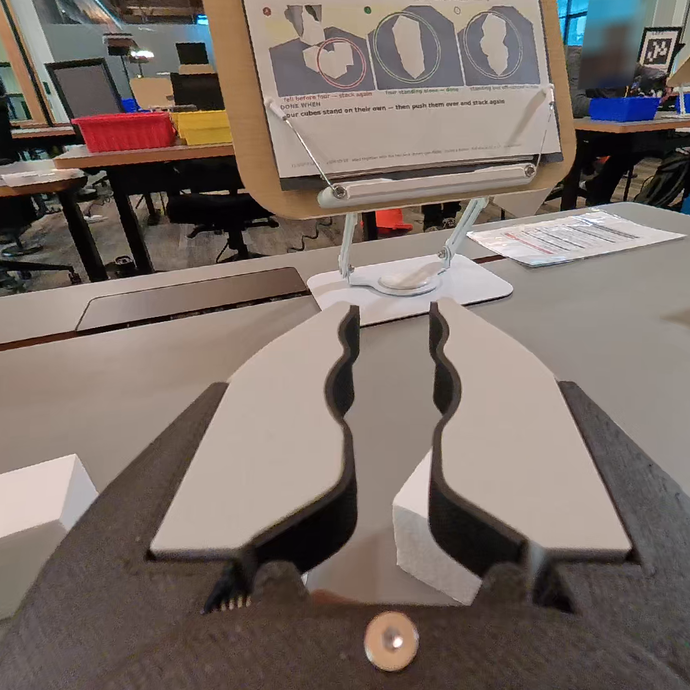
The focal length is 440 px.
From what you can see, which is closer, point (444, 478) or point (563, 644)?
point (563, 644)

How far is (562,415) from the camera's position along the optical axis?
0.265ft

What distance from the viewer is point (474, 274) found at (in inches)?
21.83

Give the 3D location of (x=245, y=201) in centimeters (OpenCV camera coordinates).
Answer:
(-43.3, -65.4, 208.4)

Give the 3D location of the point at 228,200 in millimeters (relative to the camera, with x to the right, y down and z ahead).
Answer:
(-511, -657, 2086)

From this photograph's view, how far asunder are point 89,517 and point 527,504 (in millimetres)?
67

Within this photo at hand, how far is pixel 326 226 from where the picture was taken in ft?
11.60

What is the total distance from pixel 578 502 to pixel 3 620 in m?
0.28

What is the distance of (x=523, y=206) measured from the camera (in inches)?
106.39

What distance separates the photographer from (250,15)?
1.230 feet

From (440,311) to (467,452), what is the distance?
0.05m

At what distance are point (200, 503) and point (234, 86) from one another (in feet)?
1.30

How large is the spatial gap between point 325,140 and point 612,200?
12.700ft

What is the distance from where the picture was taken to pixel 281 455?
0.08 m

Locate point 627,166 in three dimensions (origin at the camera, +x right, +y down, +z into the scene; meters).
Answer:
(1.654, -1.039, 2.380)

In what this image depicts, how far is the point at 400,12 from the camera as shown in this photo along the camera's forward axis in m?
0.39

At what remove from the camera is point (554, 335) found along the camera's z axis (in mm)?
408

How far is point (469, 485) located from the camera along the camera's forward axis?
0.07m

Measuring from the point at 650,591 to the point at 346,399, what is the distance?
0.224 ft
